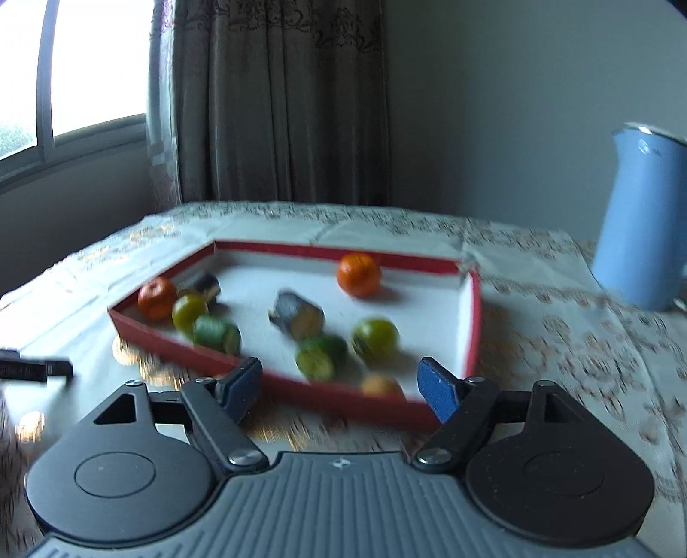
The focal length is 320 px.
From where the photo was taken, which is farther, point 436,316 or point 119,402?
point 436,316

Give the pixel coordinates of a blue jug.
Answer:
[640, 215]

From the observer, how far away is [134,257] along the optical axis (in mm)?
449

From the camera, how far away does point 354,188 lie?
122.8 cm

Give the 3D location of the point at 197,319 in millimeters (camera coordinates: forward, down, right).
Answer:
(256, 28, -124)

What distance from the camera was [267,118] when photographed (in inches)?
33.42

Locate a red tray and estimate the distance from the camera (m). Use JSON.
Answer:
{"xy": [344, 408], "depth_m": 0.182}

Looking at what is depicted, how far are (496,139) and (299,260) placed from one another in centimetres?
90.9

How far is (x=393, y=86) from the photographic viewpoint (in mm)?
1098

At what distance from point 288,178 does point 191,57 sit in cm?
49.4

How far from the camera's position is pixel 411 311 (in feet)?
0.960

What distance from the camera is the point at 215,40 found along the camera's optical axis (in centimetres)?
62.1

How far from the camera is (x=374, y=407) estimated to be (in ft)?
0.564

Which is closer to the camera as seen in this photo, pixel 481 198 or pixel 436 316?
pixel 436 316

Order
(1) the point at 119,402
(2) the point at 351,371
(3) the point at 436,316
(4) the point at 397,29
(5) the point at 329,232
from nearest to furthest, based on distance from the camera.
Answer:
(1) the point at 119,402, (2) the point at 351,371, (3) the point at 436,316, (5) the point at 329,232, (4) the point at 397,29

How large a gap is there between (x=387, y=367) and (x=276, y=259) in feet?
0.665

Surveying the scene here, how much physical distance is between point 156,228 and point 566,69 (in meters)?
1.209

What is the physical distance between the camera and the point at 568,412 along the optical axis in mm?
67

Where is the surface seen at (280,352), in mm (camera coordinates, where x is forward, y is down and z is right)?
(250, 52, -49)
